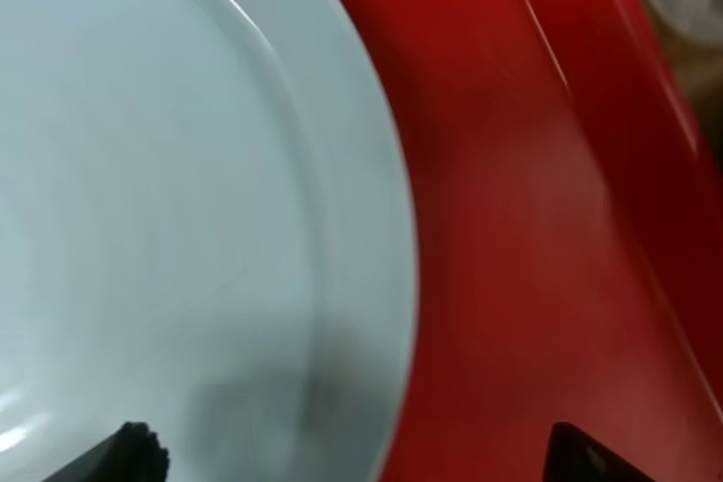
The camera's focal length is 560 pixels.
Query: Do we move right or left to line up with the pale plate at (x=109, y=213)?
Result: It's left for the pale plate.
Query: Fingertips: closer than 10 cm to the red tray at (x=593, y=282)?
Result: Yes.
Query: Approach-axis distance from fingertips to the pale plate, please.
Result: About 3.7 cm, forward only.
